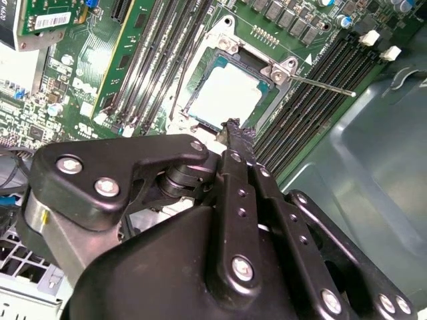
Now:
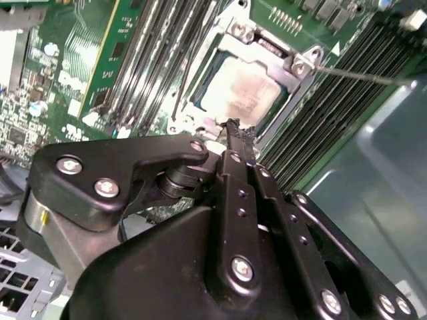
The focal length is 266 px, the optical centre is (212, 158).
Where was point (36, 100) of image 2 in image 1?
[53, 102]
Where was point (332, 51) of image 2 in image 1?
[305, 61]
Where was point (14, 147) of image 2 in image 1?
[33, 142]
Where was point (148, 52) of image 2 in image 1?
[149, 62]
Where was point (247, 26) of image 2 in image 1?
[232, 41]
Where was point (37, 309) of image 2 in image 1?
[54, 281]
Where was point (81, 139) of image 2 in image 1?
[91, 135]
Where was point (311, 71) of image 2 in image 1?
[288, 78]
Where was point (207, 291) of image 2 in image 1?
on the gripper
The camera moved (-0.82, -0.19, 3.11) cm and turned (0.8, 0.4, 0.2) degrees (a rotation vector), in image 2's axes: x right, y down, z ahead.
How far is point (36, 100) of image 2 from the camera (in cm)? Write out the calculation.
In image 1: (53, 102)
Lens distortion: small
Without the rotation = (53, 102) rotated by (-0.8, -0.4, -0.2) degrees = (51, 106)
Parallax in x = 51 - 36 = 15 px
Pixels from centre = 51 - 212 = -161 px
Depth = (focal length * move right - pixels from centre * move ahead) / parallax = (266 * (-0.82) - (-161) * 3.11) / 15 = (-218.12 - (-500.71)) / 15 = 282.59 / 15 = 18.8 cm
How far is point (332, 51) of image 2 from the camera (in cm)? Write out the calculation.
In image 1: (305, 61)
Lens distortion: small
Without the rotation = (305, 61) rotated by (-0.8, -0.4, -0.2) degrees = (302, 65)
Parallax in x = 302 - 332 = -30 px
Pixels from centre = 302 - 212 = 90 px
Depth = (focal length * move right - pixels from centre * move ahead) / parallax = (266 * (-0.82) - 90 * 3.11) / (-30) = (-218.12 - 279.9) / (-30) = -498.02 / (-30) = 16.6 cm
